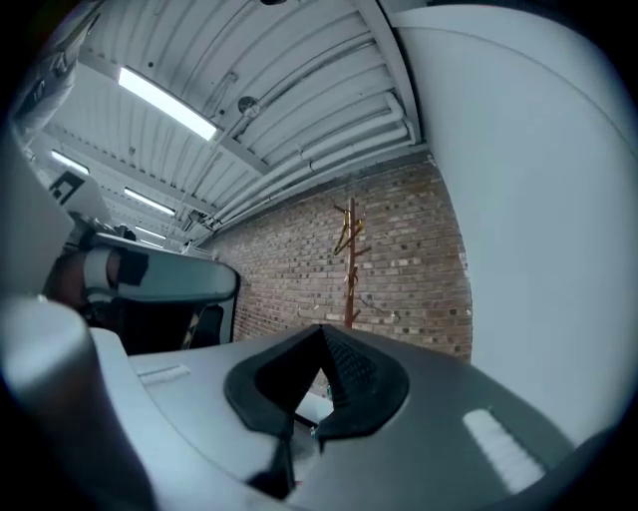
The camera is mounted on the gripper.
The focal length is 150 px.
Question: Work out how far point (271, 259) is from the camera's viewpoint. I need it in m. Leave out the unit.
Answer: 1.73

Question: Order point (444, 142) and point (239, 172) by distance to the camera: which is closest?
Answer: point (444, 142)

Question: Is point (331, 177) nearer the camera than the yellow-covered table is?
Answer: no yellow-covered table in view

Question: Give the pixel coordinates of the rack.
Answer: (351, 268)

